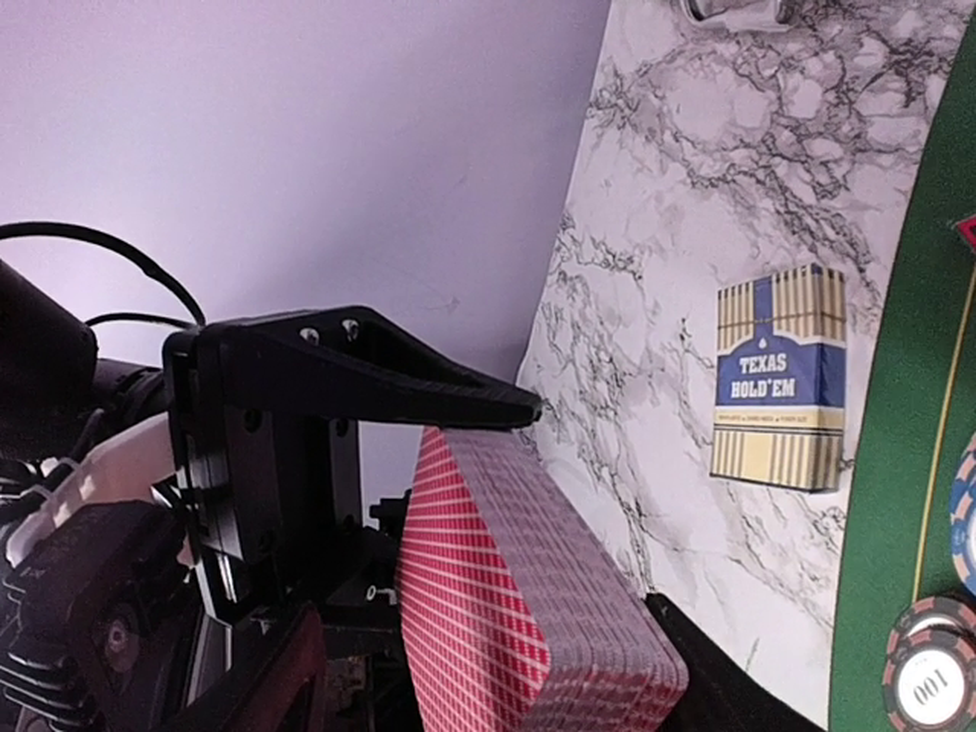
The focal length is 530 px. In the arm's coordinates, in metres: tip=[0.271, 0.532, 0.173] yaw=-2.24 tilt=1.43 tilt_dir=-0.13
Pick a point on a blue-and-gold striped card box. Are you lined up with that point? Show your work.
Blue-and-gold striped card box: pixel (781, 321)
Going straight down, the gripper lands at: (482, 628)
Offset right in the image: about -0.011 m (as if seen from straight overhead; perspective puts the point's pixel right of the landing spot)
Offset up in the image: about 0.110 m
Image right, in the arm's axes = (cos(yaw), sin(yaw)) = (cos(-2.24), sin(-2.24)) = (-0.620, -0.784)
Image up, in the arm's axes = (-sin(yaw), cos(yaw)) = (0.784, -0.620)
Move = offset right * image right + offset up * image up = -0.011 * (-0.620, -0.784) + 0.110 * (0.784, -0.620) = (0.093, -0.060) m
Target = tip + move = (0.271, 0.532) + (0.093, -0.060) = (0.364, 0.472) m
Distance to move = sqrt(0.093^2 + (-0.060)^2) = 0.111 m
Lined up (within 0.02 m)? 0.111 >= 0.02, so no
